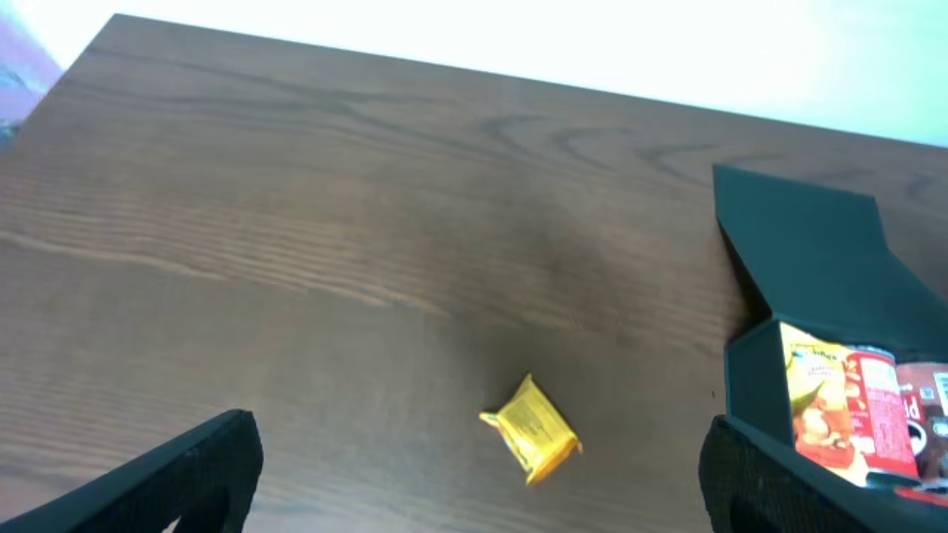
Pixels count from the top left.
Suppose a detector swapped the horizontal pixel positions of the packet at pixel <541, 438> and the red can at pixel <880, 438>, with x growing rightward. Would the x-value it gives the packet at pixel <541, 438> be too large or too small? Too large.
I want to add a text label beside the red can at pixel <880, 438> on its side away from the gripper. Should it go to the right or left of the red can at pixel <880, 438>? Right.
